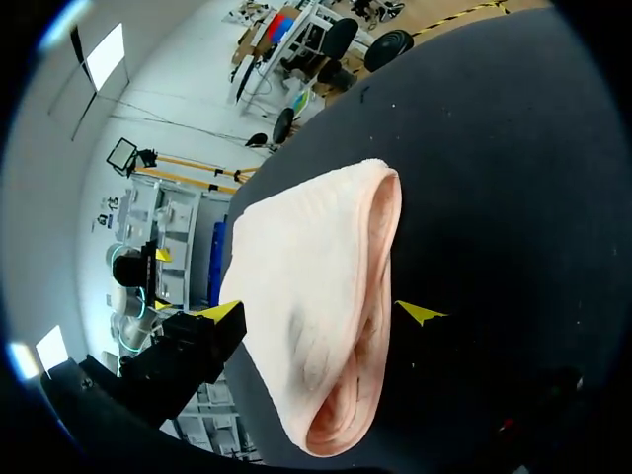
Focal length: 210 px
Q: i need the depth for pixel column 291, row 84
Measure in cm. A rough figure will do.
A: 209 cm from the camera.
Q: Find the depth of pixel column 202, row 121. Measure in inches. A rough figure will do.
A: It's about 75 in away.
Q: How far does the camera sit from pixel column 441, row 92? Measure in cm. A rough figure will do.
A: Roughly 10 cm.
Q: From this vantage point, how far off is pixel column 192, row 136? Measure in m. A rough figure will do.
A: Somewhere near 1.86 m.
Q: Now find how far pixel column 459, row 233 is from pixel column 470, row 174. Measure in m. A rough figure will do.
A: The distance is about 0.03 m.
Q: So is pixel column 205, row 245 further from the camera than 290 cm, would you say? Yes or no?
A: No.
